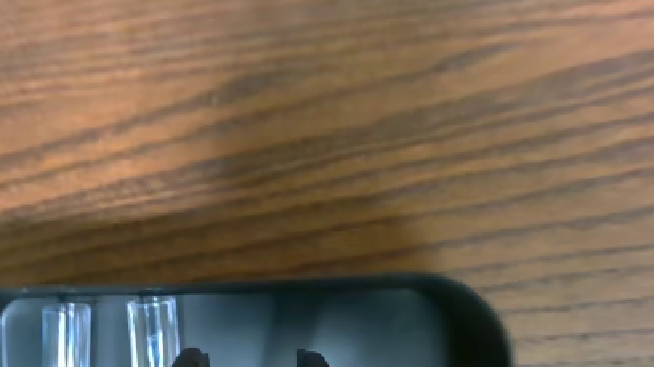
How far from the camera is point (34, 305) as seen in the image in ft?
0.593

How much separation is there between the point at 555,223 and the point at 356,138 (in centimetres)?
6.8

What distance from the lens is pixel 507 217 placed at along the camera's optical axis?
17.6 centimetres

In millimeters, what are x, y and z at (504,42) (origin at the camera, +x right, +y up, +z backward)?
(56, 45, -180)

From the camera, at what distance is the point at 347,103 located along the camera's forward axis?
0.182 meters

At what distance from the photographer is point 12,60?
0.195 metres

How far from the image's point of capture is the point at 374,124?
0.181 meters

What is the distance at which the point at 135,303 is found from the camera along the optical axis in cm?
17.8

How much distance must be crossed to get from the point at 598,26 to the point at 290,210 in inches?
4.42

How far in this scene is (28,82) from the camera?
19.3 cm

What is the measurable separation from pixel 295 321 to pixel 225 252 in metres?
0.034

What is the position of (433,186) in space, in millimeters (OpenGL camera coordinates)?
(34, -1, -178)

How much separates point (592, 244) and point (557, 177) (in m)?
0.023

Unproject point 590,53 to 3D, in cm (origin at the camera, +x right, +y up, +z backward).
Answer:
(8.1, 4.0, -17.8)

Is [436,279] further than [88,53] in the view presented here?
No

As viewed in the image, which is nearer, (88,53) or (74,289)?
(74,289)

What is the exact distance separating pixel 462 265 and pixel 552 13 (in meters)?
0.084

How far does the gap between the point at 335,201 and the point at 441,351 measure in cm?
5.9

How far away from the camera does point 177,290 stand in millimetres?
172

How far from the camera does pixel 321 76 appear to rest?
0.184 m
